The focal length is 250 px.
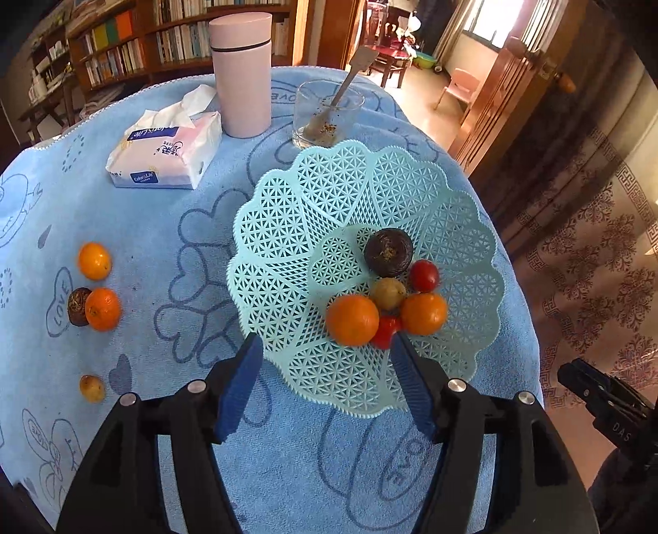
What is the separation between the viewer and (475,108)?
1.022 metres

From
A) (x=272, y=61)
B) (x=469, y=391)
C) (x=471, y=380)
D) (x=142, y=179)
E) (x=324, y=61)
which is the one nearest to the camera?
(x=469, y=391)

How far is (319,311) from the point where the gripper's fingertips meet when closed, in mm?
75

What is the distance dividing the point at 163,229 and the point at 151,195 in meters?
0.055

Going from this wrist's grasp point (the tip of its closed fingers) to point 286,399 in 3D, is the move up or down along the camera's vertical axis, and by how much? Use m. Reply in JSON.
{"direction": "down", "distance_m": 0.063}

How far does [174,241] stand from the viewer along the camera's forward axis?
0.207 metres

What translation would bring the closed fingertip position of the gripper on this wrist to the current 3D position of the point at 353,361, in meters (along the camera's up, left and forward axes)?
(-0.032, -0.020, 0.048)

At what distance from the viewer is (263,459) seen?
15.2 centimetres

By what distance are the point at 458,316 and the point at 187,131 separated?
312 mm

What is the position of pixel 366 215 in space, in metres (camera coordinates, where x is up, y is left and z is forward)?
(0.054, -0.039, 0.240)

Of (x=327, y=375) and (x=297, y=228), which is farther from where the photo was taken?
(x=297, y=228)

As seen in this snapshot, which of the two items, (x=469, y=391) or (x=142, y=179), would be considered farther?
(x=142, y=179)

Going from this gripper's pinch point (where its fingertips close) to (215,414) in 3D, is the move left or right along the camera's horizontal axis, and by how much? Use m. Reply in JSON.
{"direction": "left", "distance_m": 0.034}

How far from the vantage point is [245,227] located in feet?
0.572

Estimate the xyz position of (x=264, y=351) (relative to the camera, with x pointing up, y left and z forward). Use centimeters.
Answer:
(-4.7, 3.6, 14.0)

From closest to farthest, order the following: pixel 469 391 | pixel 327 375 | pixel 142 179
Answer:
pixel 469 391 < pixel 327 375 < pixel 142 179

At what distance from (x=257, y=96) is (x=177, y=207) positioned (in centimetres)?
15.3

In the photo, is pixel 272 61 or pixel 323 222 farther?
pixel 272 61

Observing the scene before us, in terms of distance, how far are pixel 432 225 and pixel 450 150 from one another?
5.041 ft

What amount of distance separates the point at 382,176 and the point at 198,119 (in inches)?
8.22

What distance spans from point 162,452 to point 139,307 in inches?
5.16

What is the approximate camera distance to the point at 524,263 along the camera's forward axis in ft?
1.991

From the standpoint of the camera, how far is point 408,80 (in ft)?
7.358

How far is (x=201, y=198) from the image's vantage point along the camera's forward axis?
0.227m

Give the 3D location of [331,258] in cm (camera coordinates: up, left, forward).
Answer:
(1.2, -0.4, 22.3)

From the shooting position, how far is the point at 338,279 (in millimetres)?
216

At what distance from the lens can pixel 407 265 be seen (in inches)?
8.13
